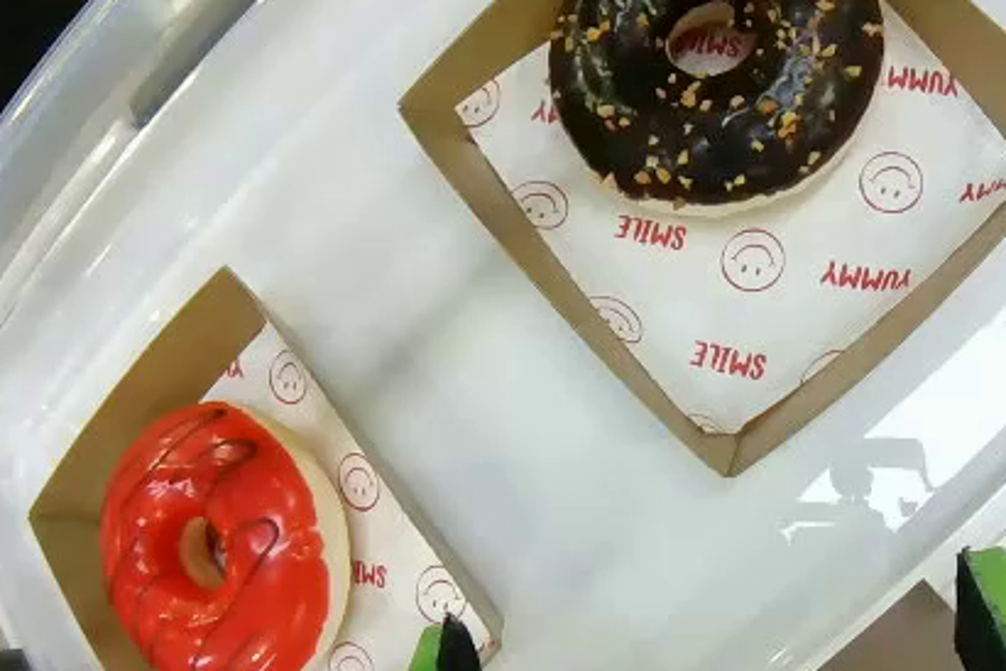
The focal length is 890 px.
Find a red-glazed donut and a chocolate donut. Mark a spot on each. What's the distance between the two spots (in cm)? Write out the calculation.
Red-glazed donut: pixel (223, 527), depth ≈ 23.5 cm
Chocolate donut: pixel (669, 135), depth ≈ 22.0 cm
Difference across the image ≈ 16.6 cm
Depth difference = 23.5 - 22.0 = 1.5 cm
Distance = √(difference across the image² + depth difference²) = √(16.6² + 1.5²) = 16.7 cm
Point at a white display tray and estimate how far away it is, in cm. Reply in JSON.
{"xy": [669, 596], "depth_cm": 23.2}
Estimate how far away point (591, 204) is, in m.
0.242
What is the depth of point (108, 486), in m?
0.249
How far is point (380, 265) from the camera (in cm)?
26.4
